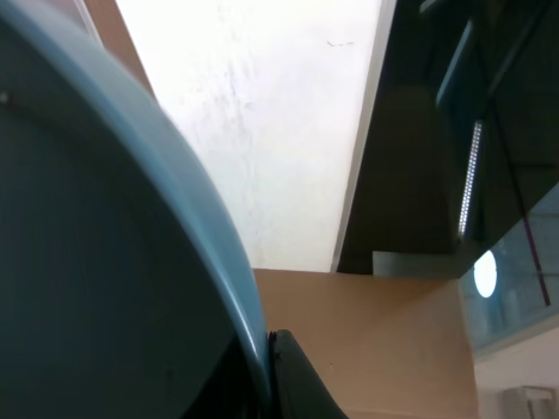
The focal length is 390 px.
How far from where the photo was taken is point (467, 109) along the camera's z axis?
0.734 meters

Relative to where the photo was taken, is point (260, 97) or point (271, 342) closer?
point (271, 342)

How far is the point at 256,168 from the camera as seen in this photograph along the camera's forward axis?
2.687 feet

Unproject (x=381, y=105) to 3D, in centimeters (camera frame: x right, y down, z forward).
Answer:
(18.0, -18.4, 69.8)

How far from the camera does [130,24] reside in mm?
539

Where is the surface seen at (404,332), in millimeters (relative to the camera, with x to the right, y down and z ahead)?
(369, 367, 1172)

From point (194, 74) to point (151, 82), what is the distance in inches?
3.11

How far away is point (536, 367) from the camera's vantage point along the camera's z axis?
95.15 inches

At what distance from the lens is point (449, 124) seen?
0.765m

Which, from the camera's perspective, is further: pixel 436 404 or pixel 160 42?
pixel 436 404

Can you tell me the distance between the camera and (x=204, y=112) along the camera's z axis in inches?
26.84

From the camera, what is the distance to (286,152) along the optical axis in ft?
2.516

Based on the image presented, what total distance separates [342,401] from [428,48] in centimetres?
91.0

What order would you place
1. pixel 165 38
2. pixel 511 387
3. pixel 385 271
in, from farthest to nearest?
pixel 511 387 > pixel 385 271 > pixel 165 38

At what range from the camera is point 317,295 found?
123.9 cm

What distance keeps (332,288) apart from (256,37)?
2.893ft

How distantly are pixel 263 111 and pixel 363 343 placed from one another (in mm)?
794

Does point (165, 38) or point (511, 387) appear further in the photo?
point (511, 387)

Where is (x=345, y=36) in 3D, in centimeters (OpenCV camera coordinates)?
(9.1, -24.1, 54.5)

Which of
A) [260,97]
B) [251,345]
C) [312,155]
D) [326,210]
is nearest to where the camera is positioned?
[251,345]

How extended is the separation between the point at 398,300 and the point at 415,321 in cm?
7.8

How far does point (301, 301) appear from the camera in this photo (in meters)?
1.227

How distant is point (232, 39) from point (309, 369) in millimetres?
558
